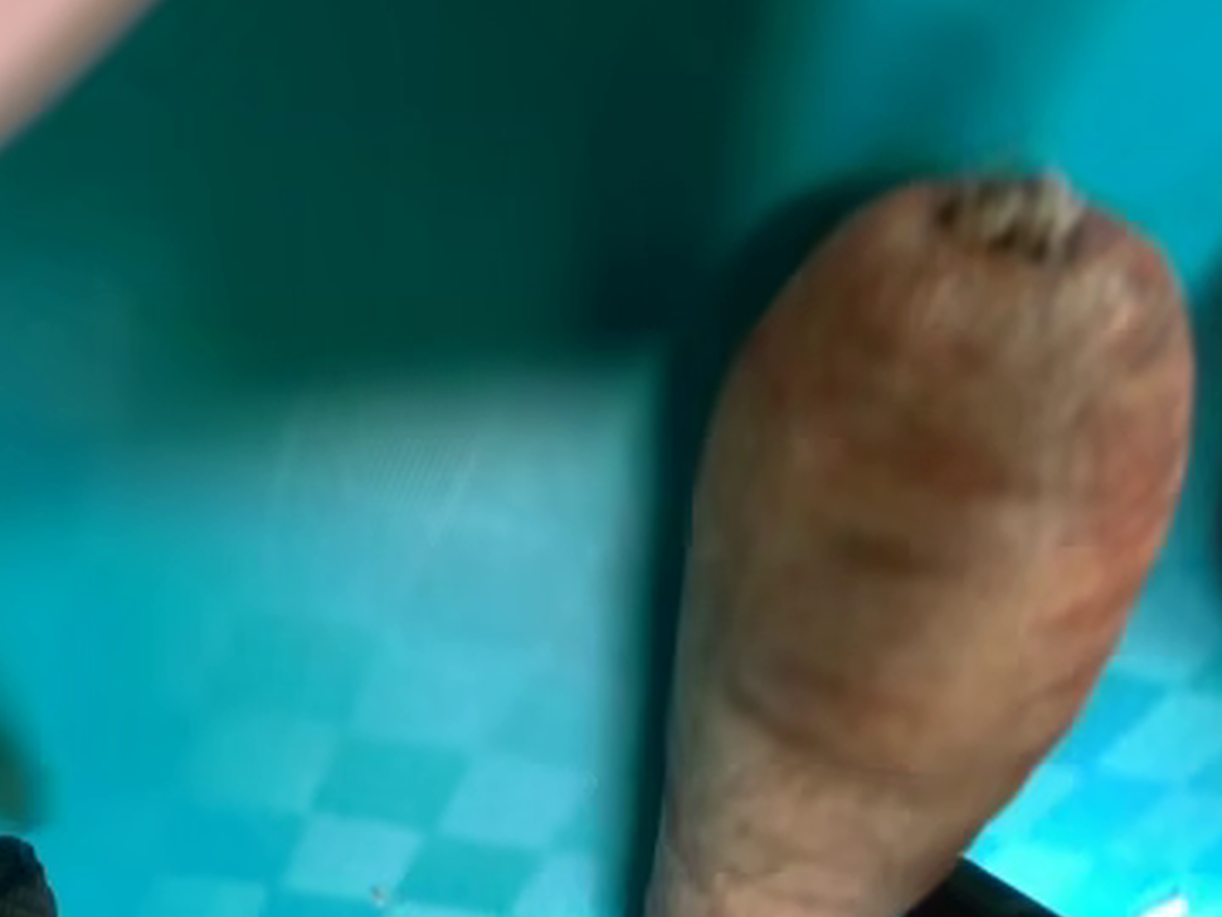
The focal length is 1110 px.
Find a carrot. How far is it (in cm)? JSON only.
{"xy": [938, 477], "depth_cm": 5.5}
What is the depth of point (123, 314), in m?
0.073
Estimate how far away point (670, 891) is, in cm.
9.4
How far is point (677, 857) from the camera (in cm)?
9.0
